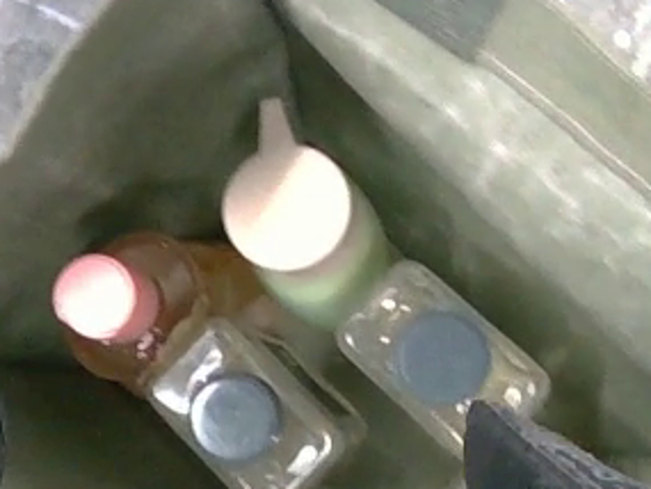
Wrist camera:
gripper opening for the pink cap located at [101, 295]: 38 mm.
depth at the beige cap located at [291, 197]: 333 mm.
